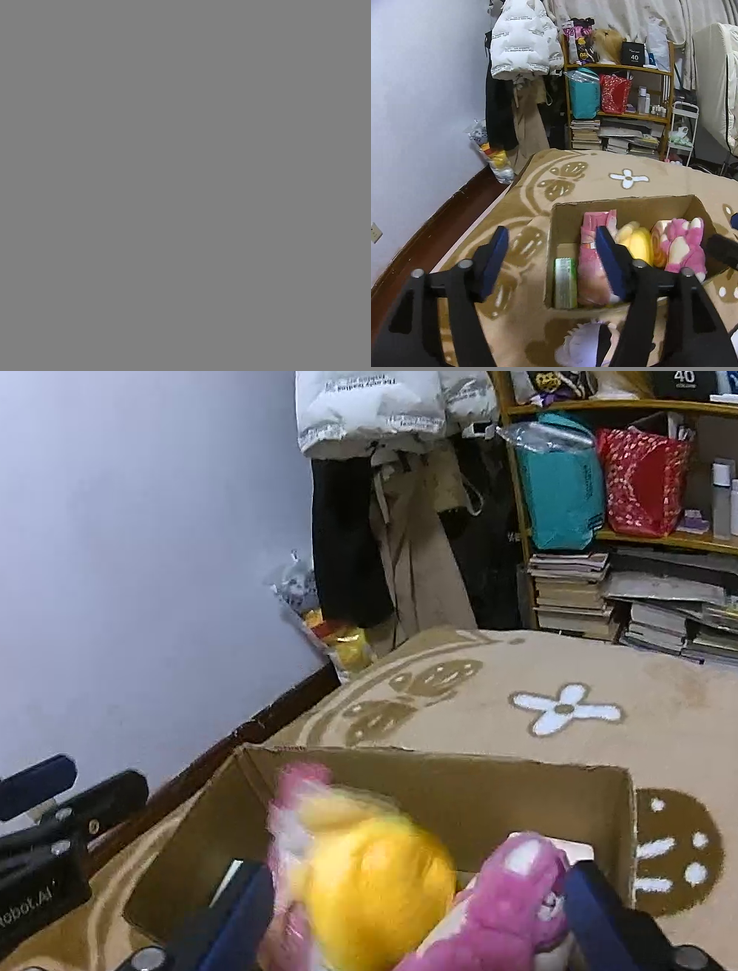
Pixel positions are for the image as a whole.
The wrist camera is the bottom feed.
From the viewpoint of this photo, the yellow plush seen at x=376, y=902 is 19.7 cm away.
Compared with the point at x=524, y=739, the point at x=190, y=469 is farther from the lens by 67.6 cm.
Seen from the camera, of the point at x=553, y=742 and the point at x=393, y=533 the further one is the point at x=393, y=533.
The camera's distance to the point at x=108, y=619 comes out to 99.9 cm.
